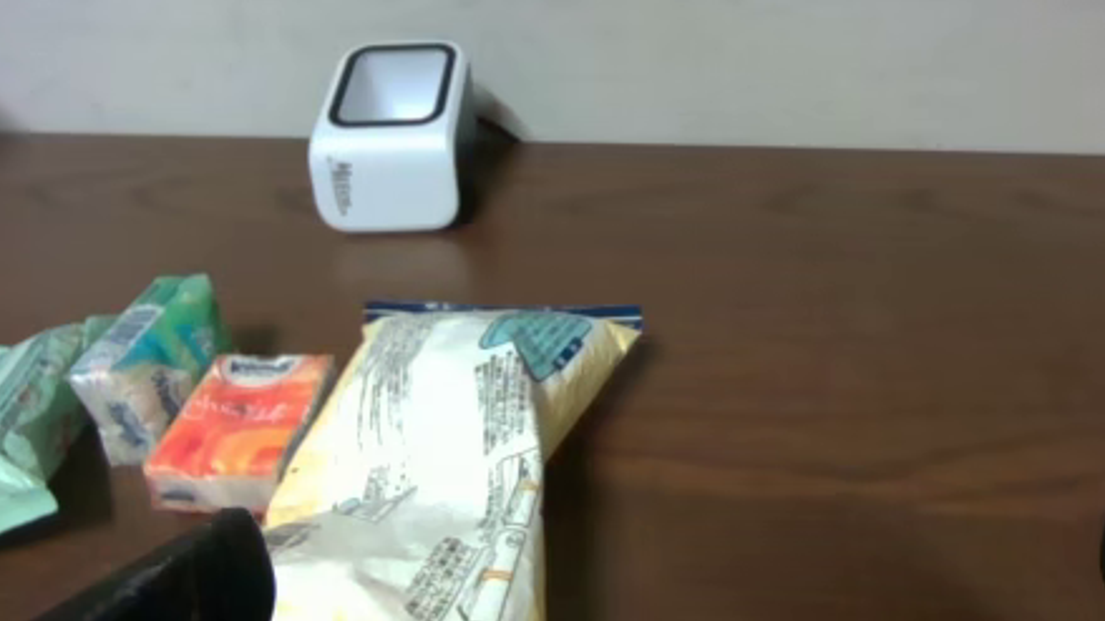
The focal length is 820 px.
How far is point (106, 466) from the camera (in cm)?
34.0
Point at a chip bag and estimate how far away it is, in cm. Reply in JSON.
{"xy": [403, 516], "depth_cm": 26.2}
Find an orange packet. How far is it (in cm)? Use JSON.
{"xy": [212, 463], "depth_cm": 30.2}
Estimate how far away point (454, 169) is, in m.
0.490
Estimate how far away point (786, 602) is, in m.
0.279
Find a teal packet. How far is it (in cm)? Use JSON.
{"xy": [139, 370], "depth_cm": 32.3}
